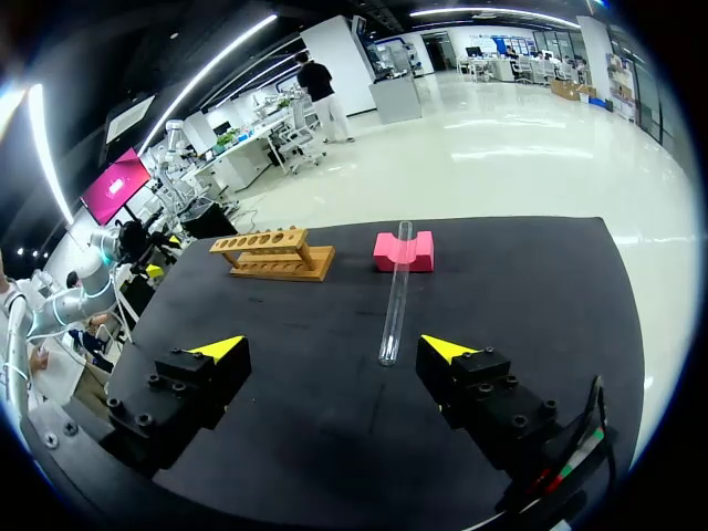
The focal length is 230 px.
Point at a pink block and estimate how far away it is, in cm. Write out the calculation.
Pixel: (416, 253)
Edge pixels: (374, 251), (433, 251)
Span in pixels = 433 - 374 = 59 px
Physical span ≈ 8.0 cm
Distance from the camera = focal length · physical span / span in pixels = 230 · 8.0 / 59 = 31.2 cm
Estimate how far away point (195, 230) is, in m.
1.968
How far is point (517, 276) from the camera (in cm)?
24.3
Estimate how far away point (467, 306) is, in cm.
24.9
